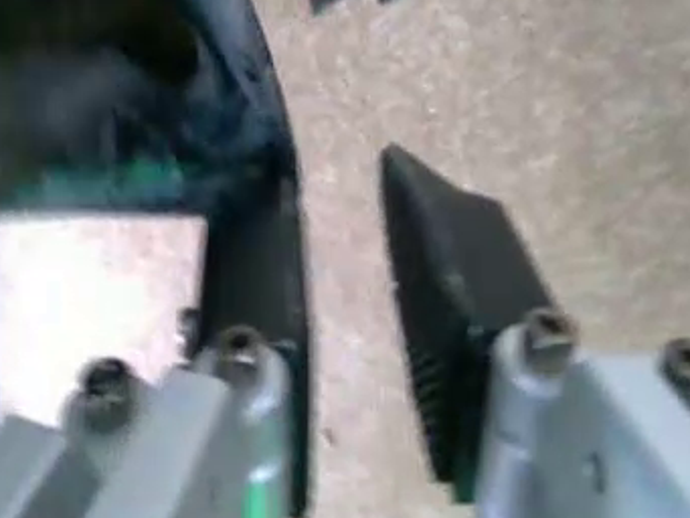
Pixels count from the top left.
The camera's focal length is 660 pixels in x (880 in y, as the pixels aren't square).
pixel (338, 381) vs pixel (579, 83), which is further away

I'd go with pixel (338, 381).

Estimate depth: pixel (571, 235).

36.9 cm or so.

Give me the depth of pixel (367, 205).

43.5 cm from the camera.

